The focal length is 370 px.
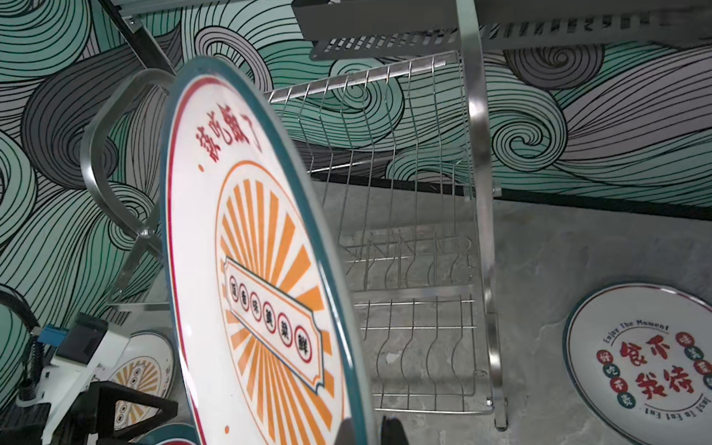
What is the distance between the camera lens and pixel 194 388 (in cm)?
20.4

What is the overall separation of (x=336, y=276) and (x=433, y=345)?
0.501 meters

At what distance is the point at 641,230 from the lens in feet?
1.784

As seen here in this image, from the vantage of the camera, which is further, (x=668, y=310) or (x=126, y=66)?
(x=126, y=66)

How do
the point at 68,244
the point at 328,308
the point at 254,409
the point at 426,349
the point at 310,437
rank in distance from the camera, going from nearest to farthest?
1. the point at 328,308
2. the point at 310,437
3. the point at 254,409
4. the point at 426,349
5. the point at 68,244

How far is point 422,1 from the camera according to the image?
35.3 centimetres

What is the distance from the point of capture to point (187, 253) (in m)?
0.196

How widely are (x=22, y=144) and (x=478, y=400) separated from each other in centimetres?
80.4

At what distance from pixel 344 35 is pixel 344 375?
405mm

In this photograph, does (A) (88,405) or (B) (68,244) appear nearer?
(A) (88,405)

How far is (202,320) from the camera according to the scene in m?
0.200

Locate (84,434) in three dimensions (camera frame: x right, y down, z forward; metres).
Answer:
(-0.237, 0.174, 0.334)

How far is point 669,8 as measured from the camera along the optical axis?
28.2cm

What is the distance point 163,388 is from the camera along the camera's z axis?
627 mm

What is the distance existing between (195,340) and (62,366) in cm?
20.3

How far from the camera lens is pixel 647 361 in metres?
0.440

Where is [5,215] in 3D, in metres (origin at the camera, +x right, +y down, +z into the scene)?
(-0.573, -0.010, 0.633)

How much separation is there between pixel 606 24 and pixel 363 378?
1.207 feet

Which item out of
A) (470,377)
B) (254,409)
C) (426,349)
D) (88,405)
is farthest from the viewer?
(426,349)

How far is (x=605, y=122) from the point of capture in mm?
533

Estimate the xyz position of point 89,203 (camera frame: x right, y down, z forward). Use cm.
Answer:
(-51.2, -3.4, 73.9)

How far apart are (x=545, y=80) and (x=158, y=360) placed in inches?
29.68
